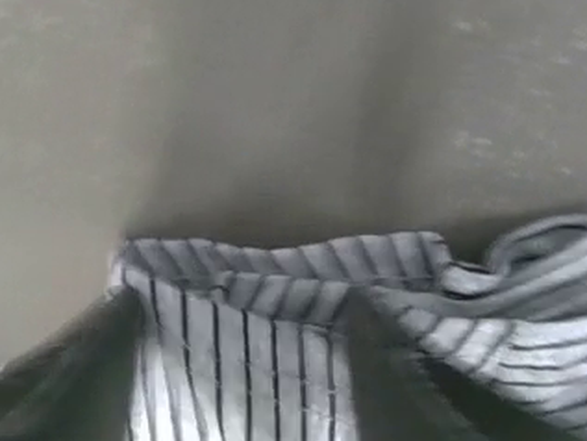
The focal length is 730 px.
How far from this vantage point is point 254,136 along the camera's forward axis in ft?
0.48

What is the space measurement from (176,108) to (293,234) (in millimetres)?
36

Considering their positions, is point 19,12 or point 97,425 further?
point 19,12

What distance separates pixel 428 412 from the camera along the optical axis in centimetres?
8.5

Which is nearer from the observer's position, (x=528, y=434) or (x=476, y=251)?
(x=528, y=434)

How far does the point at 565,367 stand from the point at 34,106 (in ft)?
0.39

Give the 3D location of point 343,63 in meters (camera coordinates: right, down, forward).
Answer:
(0.009, -0.030, 0.137)

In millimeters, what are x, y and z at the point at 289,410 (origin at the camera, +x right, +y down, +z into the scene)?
(-1, 40, 153)

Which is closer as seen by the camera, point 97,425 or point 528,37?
point 97,425

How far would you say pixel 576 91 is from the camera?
137 millimetres

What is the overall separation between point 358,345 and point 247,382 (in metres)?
0.03

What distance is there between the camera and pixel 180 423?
6.16 inches

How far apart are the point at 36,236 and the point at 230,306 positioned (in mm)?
49

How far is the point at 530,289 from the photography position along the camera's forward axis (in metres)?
0.14

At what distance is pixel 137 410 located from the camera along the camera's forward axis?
0.16m

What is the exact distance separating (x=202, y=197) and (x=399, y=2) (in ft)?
0.18

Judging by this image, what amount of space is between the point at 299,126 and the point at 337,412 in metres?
0.06

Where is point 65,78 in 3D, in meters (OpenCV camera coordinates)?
(-0.045, -0.028, 0.142)

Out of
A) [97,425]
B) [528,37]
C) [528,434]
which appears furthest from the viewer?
[528,37]

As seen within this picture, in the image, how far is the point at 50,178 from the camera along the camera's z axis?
0.15 metres

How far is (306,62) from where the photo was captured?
0.450 ft

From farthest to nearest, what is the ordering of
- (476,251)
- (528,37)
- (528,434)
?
(476,251) > (528,37) > (528,434)

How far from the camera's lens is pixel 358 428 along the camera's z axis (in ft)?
0.42
